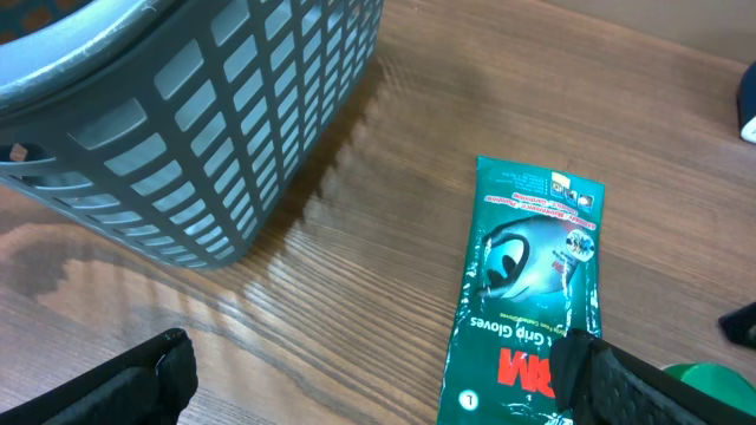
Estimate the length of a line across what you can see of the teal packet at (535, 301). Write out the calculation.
Real size: about 12.9 cm
Edge pixels: (460, 290), (599, 312)
Size in the image = sqrt((599 - 460)^2 + (312 - 290)^2) = 141 px
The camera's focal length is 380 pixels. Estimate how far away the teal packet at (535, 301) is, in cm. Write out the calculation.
Distance = focal length * real size / size in the image = 380 * 12.9 / 141 = 34.8 cm
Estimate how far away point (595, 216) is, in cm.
39.5
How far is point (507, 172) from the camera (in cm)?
40.8
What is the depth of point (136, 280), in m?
0.35
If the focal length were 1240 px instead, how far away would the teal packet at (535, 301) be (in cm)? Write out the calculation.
Distance = focal length * real size / size in the image = 1240 * 12.9 / 141 = 113.4 cm
